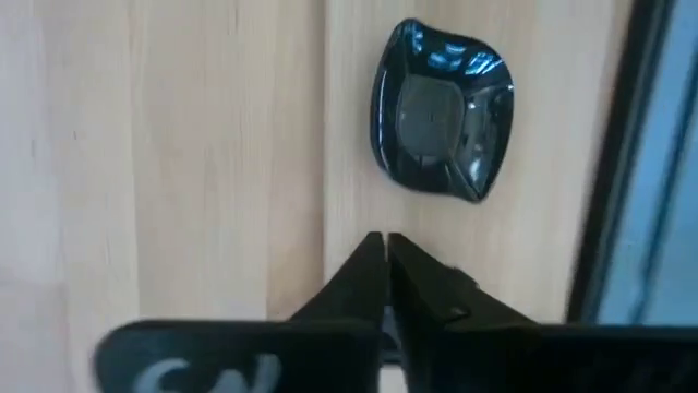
**Which is farther from the spot the photo was taken from, the surface at 458,76 or the surface at 312,206?**
the surface at 312,206

**Less than 200 mm from the camera: is that where the surface at 574,141 is?**
no

**is the wavy black mini plate at 443,111 closer than 330 mm to the camera**
yes

